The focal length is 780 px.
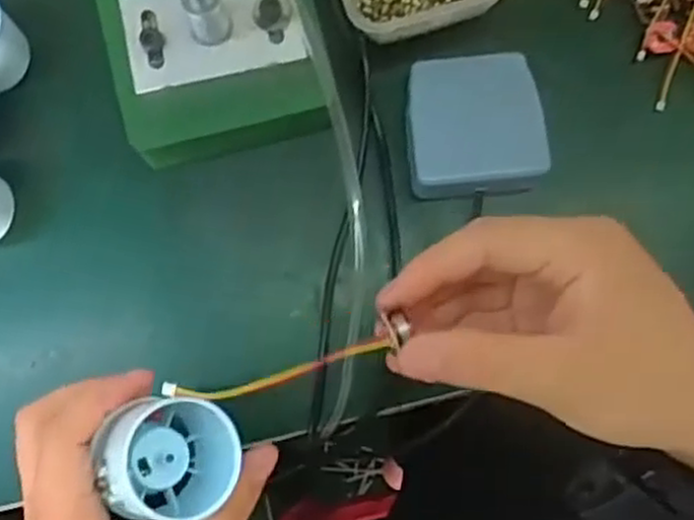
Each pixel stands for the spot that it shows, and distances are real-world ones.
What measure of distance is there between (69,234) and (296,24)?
0.194 m

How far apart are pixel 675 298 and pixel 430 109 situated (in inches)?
8.37

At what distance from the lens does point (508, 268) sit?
306 millimetres

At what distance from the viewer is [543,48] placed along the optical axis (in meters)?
0.503

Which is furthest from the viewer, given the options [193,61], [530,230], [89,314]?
[89,314]

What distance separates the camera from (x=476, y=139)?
18.35 inches

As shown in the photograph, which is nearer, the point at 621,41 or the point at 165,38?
the point at 165,38

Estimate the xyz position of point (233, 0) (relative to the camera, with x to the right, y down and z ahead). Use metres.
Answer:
(-0.065, -0.149, 0.443)

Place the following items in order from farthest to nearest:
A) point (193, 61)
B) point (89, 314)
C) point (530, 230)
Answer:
point (89, 314) > point (193, 61) > point (530, 230)

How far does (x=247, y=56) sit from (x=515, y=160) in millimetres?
168

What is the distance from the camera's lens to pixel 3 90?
486mm

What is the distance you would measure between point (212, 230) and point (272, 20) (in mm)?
135

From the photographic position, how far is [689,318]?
0.299m

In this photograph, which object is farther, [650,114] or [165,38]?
[650,114]

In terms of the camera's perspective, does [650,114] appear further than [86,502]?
Yes

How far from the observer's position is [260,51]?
44.1cm

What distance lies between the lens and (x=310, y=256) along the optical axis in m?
0.478

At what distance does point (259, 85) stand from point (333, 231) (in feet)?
0.321

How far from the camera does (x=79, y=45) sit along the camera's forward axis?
485 mm

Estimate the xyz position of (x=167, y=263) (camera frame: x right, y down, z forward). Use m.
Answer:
(-0.114, 0.002, 0.492)

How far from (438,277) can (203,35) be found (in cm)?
22.1

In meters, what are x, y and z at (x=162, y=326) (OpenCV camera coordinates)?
(-0.116, 0.042, 0.487)

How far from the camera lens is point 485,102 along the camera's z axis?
0.472 metres
